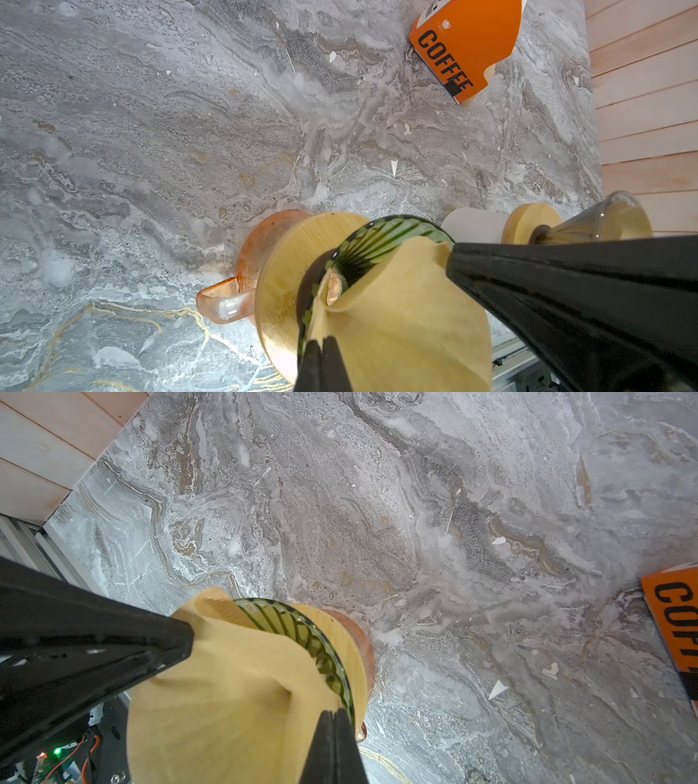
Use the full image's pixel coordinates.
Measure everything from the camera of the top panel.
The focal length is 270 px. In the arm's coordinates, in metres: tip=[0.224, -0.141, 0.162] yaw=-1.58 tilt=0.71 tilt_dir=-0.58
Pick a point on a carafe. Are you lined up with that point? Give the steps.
Carafe: at (250, 243)
Where the gripper would land, going straight down: (275, 313)
Offset right in the image ≈ 0.004 m
Offset up in the image ≈ 0.031 m
Image right, in the arm's axes = (cos(yaw), sin(yaw)) = (cos(-1.58), sin(-1.58)) = (-0.009, -1.000)
Image up, in the arm's axes = (-sin(yaw), cos(yaw)) = (1.000, -0.009)
Move = offset right × image right + offset up × image up = 0.004 × (-0.009, -1.000) + 0.031 × (1.000, -0.009) = (0.031, -0.004) m
Goal = tip + move = (0.224, -0.141) + (0.031, -0.004) = (0.255, -0.145) m
Distance to move = √(0.031² + (-0.004)²) = 0.031 m
Lined up (within 0.02 m)? 0.031 ≥ 0.02, so no
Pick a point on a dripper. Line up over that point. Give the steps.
Dripper: at (377, 238)
Where the gripper would land, going straight down: (275, 313)
Offset right in the image ≈ 0.035 m
Offset up in the image ≈ 0.036 m
Image right, in the arm's axes = (cos(yaw), sin(yaw)) = (cos(-1.58), sin(-1.58)) = (-0.009, -1.000)
Image up, in the arm's axes = (-sin(yaw), cos(yaw)) = (1.000, -0.009)
Move = offset right × image right + offset up × image up = 0.035 × (-0.009, -1.000) + 0.036 × (1.000, -0.009) = (0.036, -0.035) m
Goal = tip + move = (0.224, -0.141) + (0.036, -0.035) = (0.260, -0.176) m
Distance to move = √(0.036² + (-0.035)²) = 0.050 m
Lined up before moving (within 0.02 m)? 0.050 ≥ 0.02, so no
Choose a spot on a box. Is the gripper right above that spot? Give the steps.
Box: at (468, 27)
Where the gripper would land, going straight down: (275, 313)
Offset right in the image ≈ 0.220 m
Offset up in the image ≈ 0.247 m
Image right, in the arm's axes = (cos(yaw), sin(yaw)) = (cos(-1.58), sin(-1.58)) = (-0.009, -1.000)
Image up, in the arm's axes = (-sin(yaw), cos(yaw)) = (1.000, -0.009)
Move = offset right × image right + offset up × image up = 0.220 × (-0.009, -1.000) + 0.247 × (1.000, -0.009) = (0.245, -0.222) m
Goal = tip + move = (0.224, -0.141) + (0.245, -0.222) = (0.469, -0.363) m
Distance to move = √(0.245² + (-0.222)²) = 0.331 m
Lined up (within 0.02 m)? 0.331 ≥ 0.02, so no
